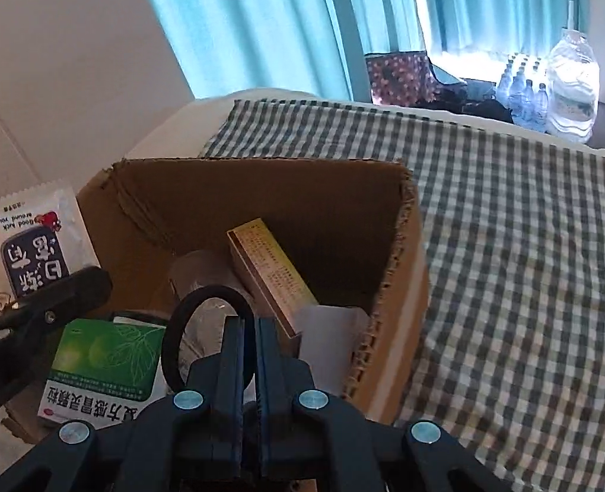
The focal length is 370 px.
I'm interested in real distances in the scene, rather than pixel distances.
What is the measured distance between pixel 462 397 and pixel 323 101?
0.405m

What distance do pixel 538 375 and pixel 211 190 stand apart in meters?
0.280

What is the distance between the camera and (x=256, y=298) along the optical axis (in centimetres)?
25.5

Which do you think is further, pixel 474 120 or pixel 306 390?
pixel 474 120

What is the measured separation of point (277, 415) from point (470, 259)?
0.262m

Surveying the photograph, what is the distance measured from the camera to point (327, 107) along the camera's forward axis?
0.455 metres

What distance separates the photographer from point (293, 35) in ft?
2.720

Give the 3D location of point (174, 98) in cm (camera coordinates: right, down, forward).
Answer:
(-21.3, -25.3, 56.5)

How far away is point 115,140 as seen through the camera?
0.494 metres

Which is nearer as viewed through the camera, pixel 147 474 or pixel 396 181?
pixel 147 474

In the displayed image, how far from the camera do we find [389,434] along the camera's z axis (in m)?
0.074

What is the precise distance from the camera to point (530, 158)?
0.332 meters

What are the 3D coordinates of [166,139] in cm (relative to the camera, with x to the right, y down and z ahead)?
(-20.6, -16.4, 51.8)

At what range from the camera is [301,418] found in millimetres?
76

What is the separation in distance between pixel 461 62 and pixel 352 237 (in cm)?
173.5

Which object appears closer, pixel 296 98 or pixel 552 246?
pixel 552 246

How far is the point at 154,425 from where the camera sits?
66mm

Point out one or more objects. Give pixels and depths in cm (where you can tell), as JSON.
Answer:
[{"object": "black ring", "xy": [179, 325]}, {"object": "box", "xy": [402, 310]}, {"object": "yellow-brown carton", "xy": [271, 274], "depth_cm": 24.0}, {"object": "grey checked cover", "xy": [574, 280]}]
